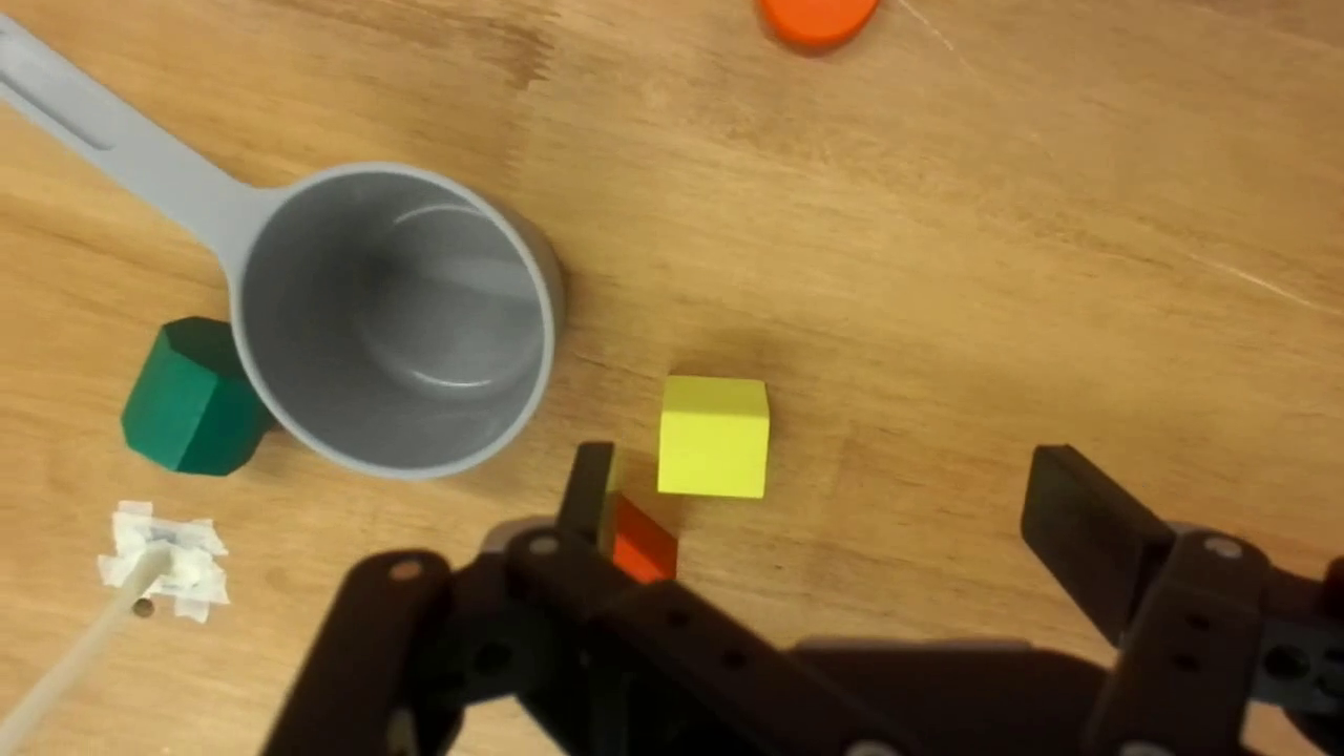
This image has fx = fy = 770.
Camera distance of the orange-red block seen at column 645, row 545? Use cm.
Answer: Approximately 25.8 centimeters
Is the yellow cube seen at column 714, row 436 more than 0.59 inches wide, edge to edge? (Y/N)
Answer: Y
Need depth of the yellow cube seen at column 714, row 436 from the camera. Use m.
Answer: Approximately 0.239 meters
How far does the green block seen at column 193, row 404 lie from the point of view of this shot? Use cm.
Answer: Approximately 23.4 centimeters
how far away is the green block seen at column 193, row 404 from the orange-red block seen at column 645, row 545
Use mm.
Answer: Approximately 146 millimeters
